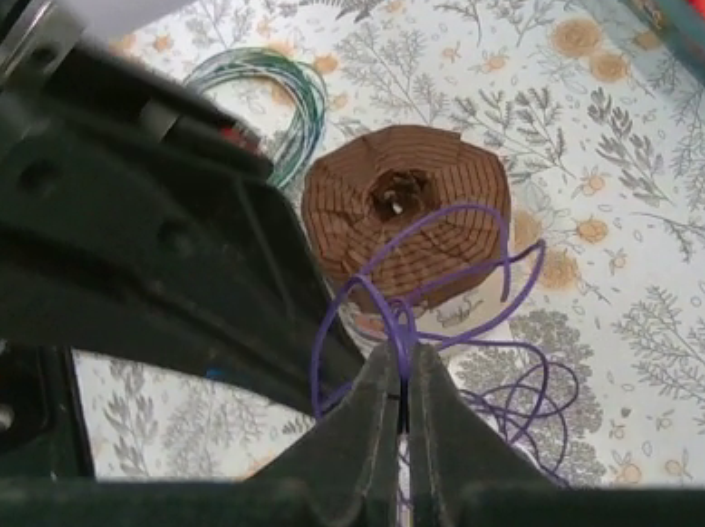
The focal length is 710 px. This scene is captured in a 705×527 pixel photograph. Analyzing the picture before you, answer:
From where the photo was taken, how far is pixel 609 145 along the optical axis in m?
0.506

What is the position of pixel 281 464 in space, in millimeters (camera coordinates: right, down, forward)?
(-8, 24, 86)

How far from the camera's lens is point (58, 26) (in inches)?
5.99

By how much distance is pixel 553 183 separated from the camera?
506 millimetres

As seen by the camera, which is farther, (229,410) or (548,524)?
(229,410)

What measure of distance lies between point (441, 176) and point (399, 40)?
0.259 meters

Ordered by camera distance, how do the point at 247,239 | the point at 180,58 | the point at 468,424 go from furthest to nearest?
the point at 180,58 > the point at 247,239 > the point at 468,424

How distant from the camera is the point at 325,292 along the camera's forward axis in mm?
217

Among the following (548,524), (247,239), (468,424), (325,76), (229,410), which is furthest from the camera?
(325,76)

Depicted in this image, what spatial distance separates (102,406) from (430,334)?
0.868 ft

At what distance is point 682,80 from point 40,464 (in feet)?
1.789

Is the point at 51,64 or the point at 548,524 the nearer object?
the point at 548,524

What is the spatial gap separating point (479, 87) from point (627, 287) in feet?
0.669

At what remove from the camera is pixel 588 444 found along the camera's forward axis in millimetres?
423

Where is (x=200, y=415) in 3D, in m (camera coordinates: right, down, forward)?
(-0.105, 0.106, 0.506)

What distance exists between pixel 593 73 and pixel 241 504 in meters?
0.561

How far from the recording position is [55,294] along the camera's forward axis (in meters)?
0.163

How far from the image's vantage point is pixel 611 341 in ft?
1.461

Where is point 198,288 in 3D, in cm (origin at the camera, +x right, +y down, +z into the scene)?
(-3.7, 0.6, 17.5)

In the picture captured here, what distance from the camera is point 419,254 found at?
1.210 feet

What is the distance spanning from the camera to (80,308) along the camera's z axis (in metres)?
0.168

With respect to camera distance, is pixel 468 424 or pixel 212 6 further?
pixel 212 6

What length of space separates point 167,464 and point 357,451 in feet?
1.455
